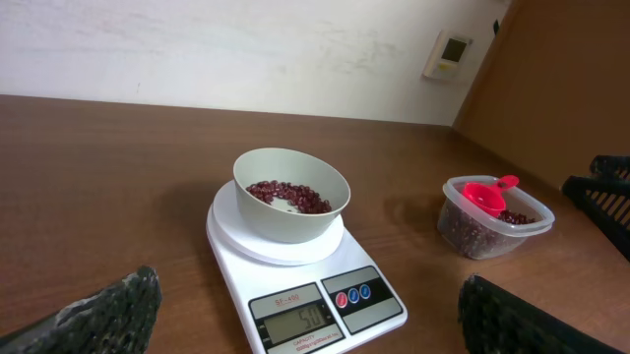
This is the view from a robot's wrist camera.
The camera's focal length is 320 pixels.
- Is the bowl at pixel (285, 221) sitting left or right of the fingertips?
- Left
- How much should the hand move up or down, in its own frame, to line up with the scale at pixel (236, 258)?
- Down by 4.8 inches
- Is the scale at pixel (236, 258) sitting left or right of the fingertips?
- Left
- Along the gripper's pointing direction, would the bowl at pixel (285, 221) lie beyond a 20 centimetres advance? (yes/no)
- No
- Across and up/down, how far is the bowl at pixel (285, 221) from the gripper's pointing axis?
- Left by 1.0 inches, down by 3.3 inches
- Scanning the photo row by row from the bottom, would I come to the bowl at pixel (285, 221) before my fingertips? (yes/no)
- No
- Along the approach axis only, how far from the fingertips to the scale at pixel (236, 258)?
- 6.3 inches
